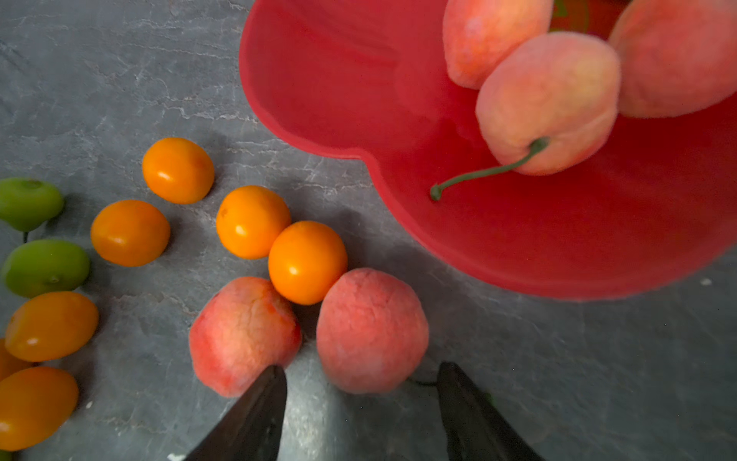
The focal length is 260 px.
alignment offset from the gripper's centerline to the red bowl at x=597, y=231 ... right: 6.4 cm, up: 5.6 cm
in-plane offset from the tool axis to the peach at x=244, y=333 ... left: 4.1 cm, up: 1.7 cm
